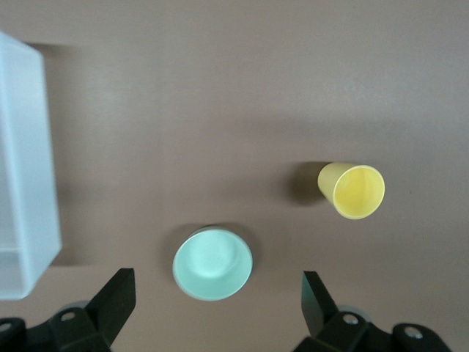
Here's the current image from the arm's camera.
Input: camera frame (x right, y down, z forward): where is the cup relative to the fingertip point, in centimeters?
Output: (19.0, -4.5, 27.7)
